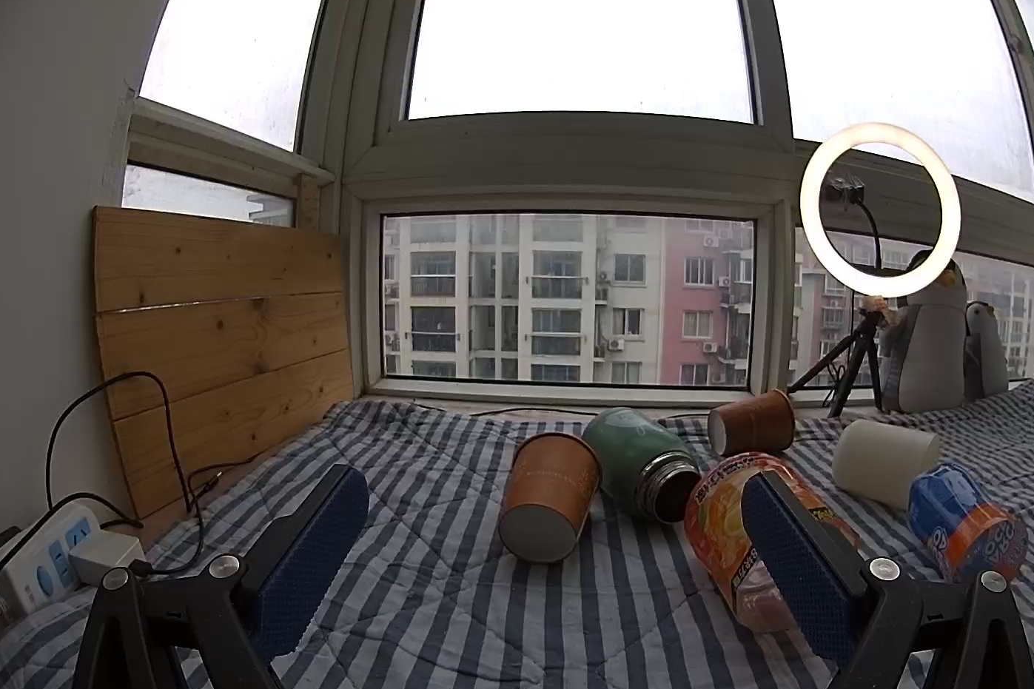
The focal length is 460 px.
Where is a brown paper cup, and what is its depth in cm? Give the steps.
Pixel: (555, 469)
Edge pixels: (507, 486), (587, 507)
Size in pixels = sqrt((587 - 507)^2 + (507 - 486)^2) = 83 px
Physical size: about 5.7 cm
Depth = focal length * physical size / size in pixels = 460 * 5.7 / 83 = 31.6 cm
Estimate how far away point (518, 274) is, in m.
0.748
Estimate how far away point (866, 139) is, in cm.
49.2
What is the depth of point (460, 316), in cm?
76.5
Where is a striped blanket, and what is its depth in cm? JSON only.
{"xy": [605, 670], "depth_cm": 18.6}
